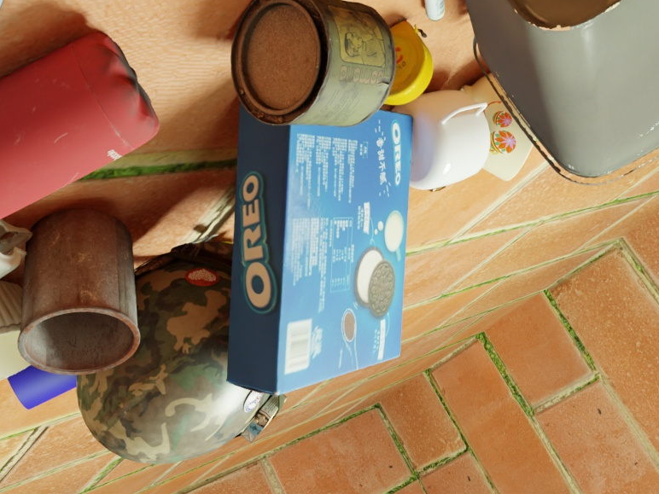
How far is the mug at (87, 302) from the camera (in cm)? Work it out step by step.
Endpoints: (78, 209), (78, 375)
Physical size ≈ 13.6 cm
Size in the image = 375 - 209 = 166 px
Focal length ≈ 780 px
Distance = focal length * physical size / size in the image = 780 * 13.6 / 166 = 63.9 cm
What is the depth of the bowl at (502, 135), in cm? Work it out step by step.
Endpoints: (461, 88), (519, 171)
Physical size ≈ 10.6 cm
Size in the image = sqrt((519 - 461)^2 + (171 - 88)^2) = 101 px
Distance = focal length * physical size / size in the image = 780 * 10.6 / 101 = 81.9 cm
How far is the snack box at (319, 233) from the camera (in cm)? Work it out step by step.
Endpoints: (323, 126), (312, 385)
Physical size ≈ 22.7 cm
Size in the image = sqrt((323 - 312)^2 + (385 - 126)^2) = 259 px
Distance = focal length * physical size / size in the image = 780 * 22.7 / 259 = 68.4 cm
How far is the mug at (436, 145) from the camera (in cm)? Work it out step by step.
Endpoints: (440, 90), (440, 188)
Physical size ≈ 9.6 cm
Size in the image = 188 - 90 = 98 px
Distance = focal length * physical size / size in the image = 780 * 9.6 / 98 = 76.4 cm
